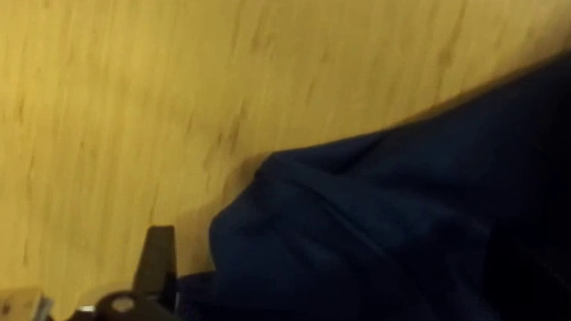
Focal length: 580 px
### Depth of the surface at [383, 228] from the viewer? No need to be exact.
approx. 7 in

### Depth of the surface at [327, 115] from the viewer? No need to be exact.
approx. 8 in

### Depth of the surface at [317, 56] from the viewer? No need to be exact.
approx. 7 in

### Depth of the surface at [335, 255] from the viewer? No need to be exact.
approx. 7 in

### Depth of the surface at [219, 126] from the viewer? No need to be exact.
approx. 8 in

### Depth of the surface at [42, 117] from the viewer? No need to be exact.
approx. 8 in

